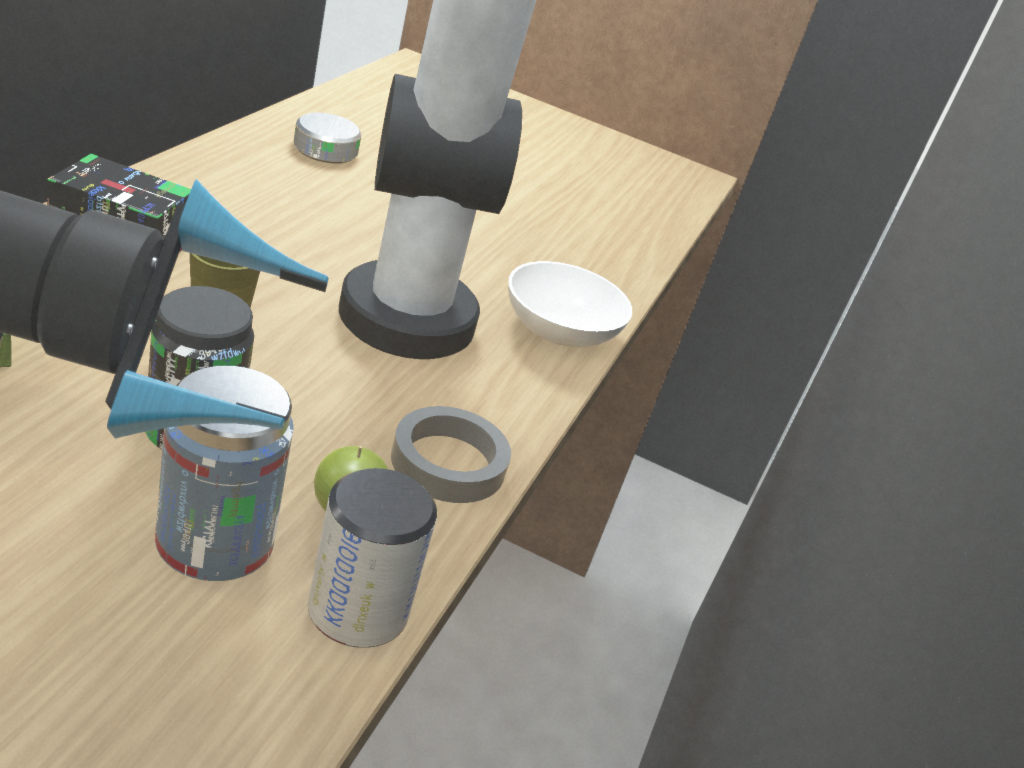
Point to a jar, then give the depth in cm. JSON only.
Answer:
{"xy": [223, 480], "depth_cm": 71.1}

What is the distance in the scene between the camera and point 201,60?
62.51 inches

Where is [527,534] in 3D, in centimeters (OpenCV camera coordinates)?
(3.2, 31.0, 220.7)

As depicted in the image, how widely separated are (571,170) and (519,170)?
90 millimetres

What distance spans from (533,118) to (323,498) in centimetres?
102.1

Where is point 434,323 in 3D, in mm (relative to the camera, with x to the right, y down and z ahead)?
(-77, -60, 1062)

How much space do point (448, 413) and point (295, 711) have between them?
33.6 centimetres

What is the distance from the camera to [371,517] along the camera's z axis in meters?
0.705

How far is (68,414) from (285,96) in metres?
1.118

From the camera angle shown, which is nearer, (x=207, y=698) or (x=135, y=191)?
(x=207, y=698)

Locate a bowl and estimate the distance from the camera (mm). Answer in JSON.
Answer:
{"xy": [568, 304], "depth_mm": 1217}

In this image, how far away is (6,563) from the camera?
739 millimetres

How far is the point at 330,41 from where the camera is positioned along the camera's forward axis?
4.430 m

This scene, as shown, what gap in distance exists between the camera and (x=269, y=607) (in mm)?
765

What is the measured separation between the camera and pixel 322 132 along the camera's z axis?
1.367 meters

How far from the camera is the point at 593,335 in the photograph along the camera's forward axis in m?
1.114

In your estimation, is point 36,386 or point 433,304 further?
point 433,304

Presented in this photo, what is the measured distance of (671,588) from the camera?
88.27 inches

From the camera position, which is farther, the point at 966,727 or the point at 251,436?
the point at 251,436
